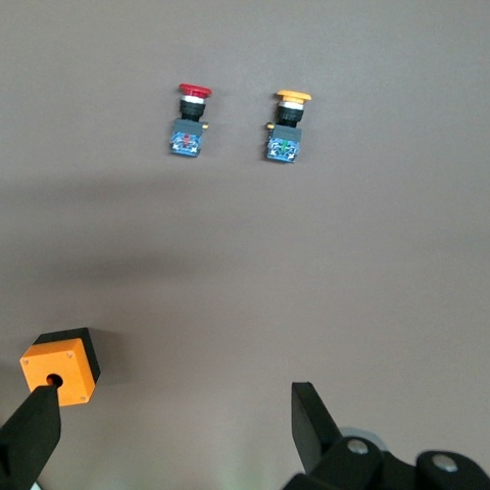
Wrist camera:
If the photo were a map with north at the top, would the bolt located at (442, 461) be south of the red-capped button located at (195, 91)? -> yes
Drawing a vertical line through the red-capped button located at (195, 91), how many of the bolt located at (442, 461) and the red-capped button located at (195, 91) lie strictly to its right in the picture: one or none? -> one
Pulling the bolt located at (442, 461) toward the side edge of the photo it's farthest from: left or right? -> left
